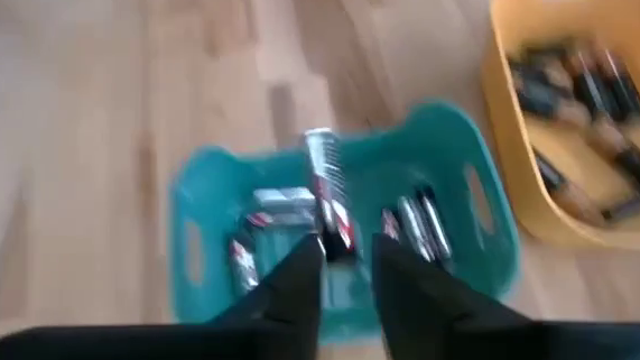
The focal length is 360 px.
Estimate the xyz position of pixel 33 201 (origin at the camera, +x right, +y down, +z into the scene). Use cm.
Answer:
(-21.4, 1.6, 26.5)

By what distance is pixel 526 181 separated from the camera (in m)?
0.178

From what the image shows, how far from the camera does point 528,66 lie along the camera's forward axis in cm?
24.1

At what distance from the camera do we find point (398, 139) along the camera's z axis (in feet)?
0.683

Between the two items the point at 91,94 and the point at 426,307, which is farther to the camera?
the point at 91,94

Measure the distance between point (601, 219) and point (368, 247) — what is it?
0.418 feet

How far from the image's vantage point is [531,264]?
0.205m

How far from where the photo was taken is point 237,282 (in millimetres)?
214

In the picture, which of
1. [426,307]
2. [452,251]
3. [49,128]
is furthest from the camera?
[49,128]

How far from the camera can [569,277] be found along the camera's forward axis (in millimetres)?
200

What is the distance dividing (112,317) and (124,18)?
25.2 cm

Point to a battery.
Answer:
(328, 197)

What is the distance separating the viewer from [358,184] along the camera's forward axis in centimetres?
23.1

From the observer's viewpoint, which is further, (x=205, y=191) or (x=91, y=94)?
(x=91, y=94)

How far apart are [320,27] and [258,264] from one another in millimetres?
186

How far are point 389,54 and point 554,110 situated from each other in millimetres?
114

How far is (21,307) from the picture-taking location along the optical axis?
236mm

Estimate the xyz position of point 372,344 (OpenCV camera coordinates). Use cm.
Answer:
(2.9, 9.2, 20.1)
